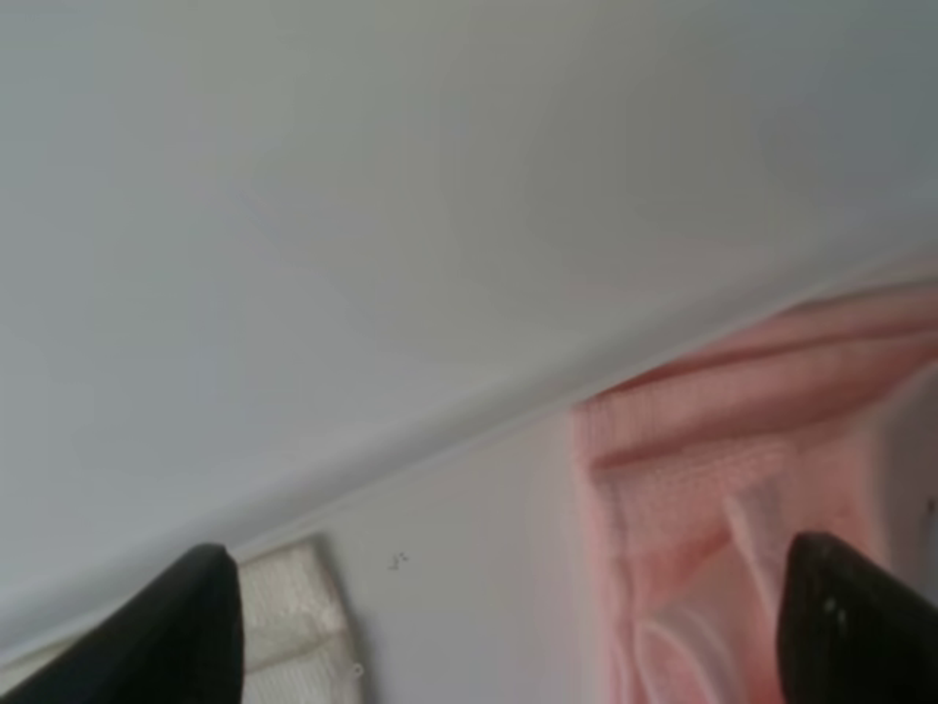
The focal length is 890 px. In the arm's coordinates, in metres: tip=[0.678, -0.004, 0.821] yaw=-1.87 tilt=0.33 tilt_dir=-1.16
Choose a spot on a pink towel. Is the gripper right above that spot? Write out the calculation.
Pink towel: pixel (767, 436)
Where the gripper would land: (397, 417)
Gap right in the picture ~ 0.091 m
Gap up in the picture ~ -0.010 m
Picture right, in the arm's axes = (cos(yaw), sin(yaw)) = (cos(-1.87), sin(-1.87)) = (-0.295, -0.956)
Picture up, in the arm's axes = (-sin(yaw), cos(yaw)) = (0.956, -0.295)
Move = gap right * picture right + gap up * picture up = 0.091 * (-0.295, -0.956) + (-0.010) * (0.956, -0.295) = (-0.036, -0.084) m
Target = tip + move = (0.678, -0.004) + (-0.036, -0.084) = (0.642, -0.088) m
Length of the move = sqrt((-0.036)**2 + (-0.084)**2) = 0.091 m
Lined up (within 0.02 m)? 0.091 >= 0.02, so no
